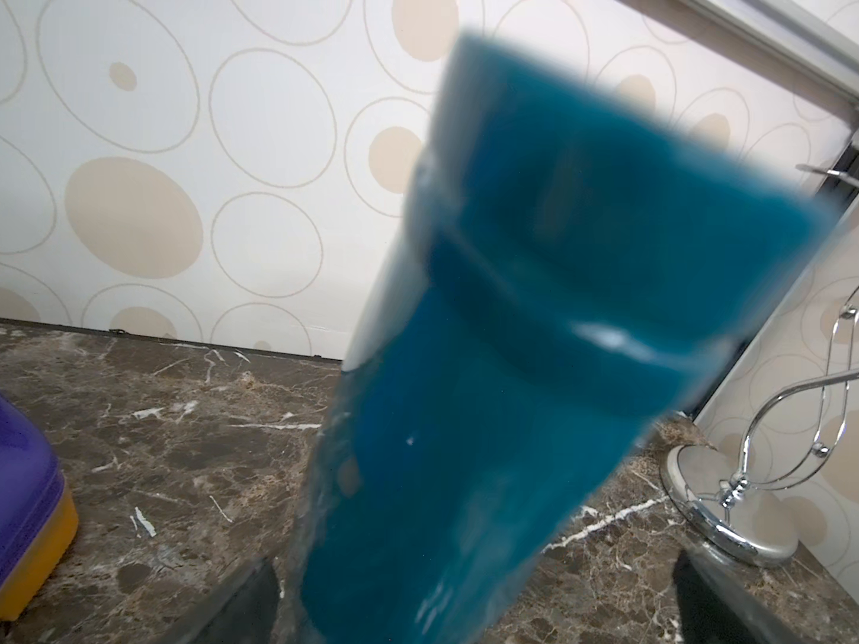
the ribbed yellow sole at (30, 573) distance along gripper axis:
7.1 centimeters
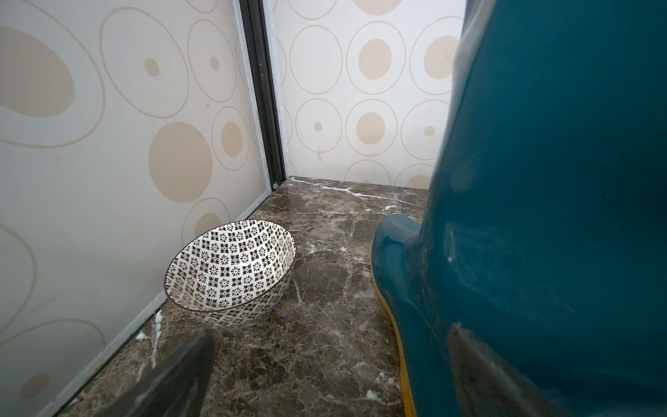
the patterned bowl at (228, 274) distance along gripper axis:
14.4 centimeters
